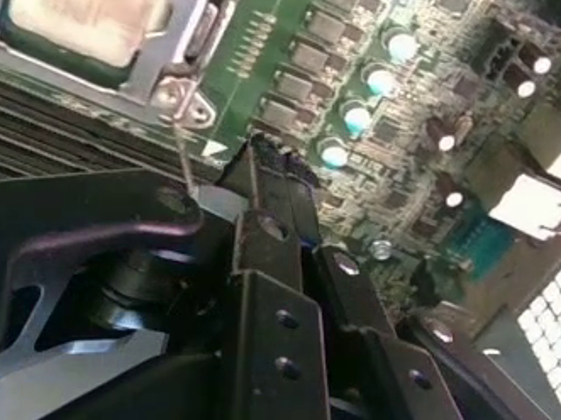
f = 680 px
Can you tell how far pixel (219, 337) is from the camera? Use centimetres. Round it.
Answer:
9
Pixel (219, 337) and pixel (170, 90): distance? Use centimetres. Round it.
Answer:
13
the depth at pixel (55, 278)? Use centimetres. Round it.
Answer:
9
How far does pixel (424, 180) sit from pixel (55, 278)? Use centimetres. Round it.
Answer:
17
